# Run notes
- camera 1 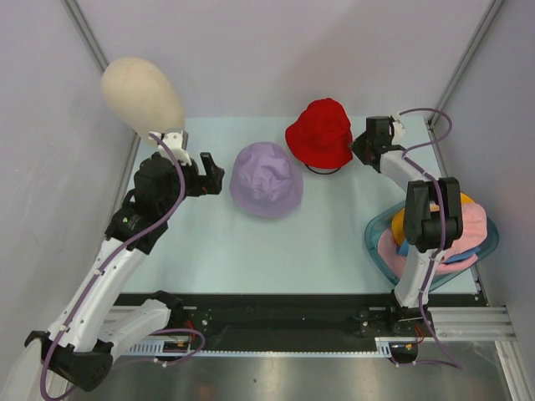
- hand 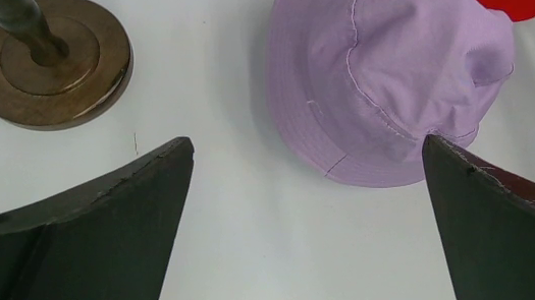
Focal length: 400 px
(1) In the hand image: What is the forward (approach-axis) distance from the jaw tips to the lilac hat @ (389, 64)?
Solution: It's 0.105 meters.
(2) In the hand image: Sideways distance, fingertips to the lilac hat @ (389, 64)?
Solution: 0.055 meters right, roughly.
